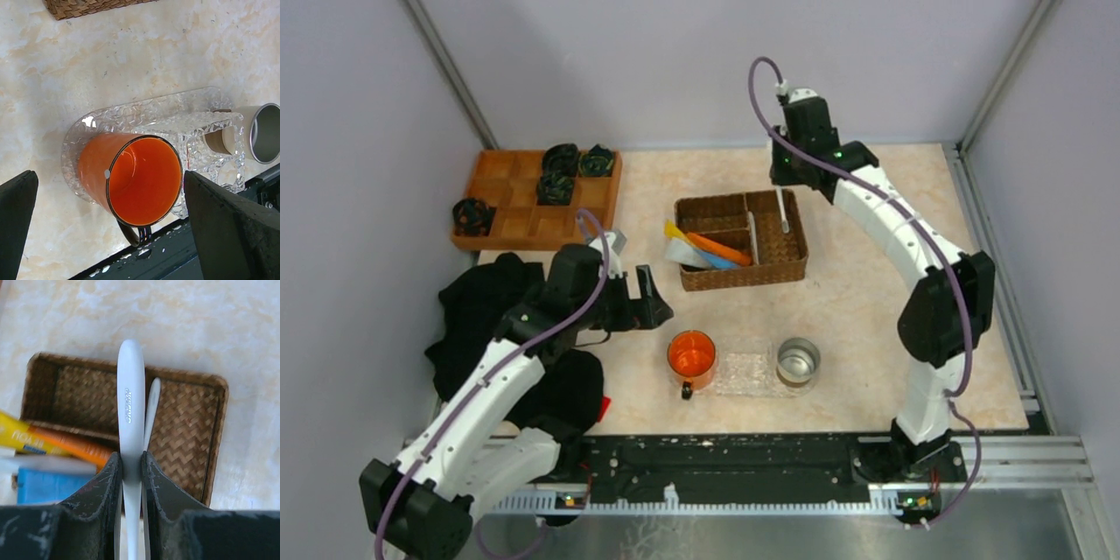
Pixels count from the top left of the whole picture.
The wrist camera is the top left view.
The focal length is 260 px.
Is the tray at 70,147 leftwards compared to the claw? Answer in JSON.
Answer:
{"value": true}
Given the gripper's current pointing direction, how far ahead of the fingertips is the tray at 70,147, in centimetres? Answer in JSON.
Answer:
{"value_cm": 11.0}
